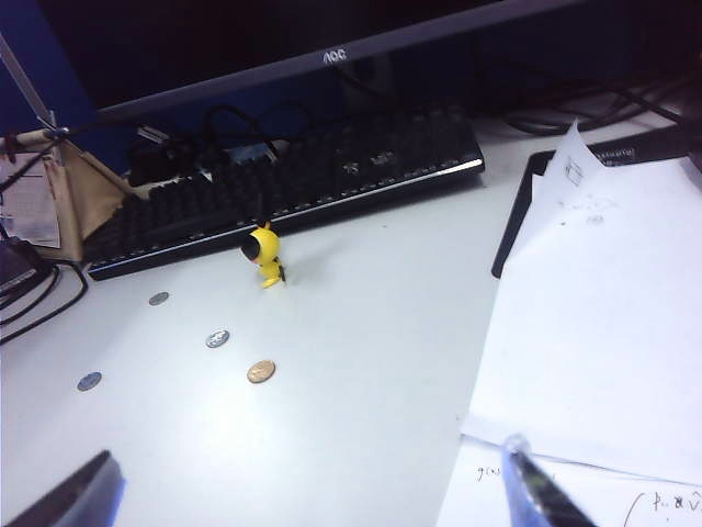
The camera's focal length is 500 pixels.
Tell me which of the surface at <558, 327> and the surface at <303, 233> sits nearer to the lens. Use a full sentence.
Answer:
The surface at <558, 327> and the surface at <303, 233> differ in depth, and the closer of them is the surface at <558, 327>.
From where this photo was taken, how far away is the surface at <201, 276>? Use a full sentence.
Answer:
The surface at <201, 276> appears at a camera distance of 484 millimeters.
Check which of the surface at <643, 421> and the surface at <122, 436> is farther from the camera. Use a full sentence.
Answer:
When the surface at <643, 421> and the surface at <122, 436> are compared by camera distance, the farther is the surface at <122, 436>.
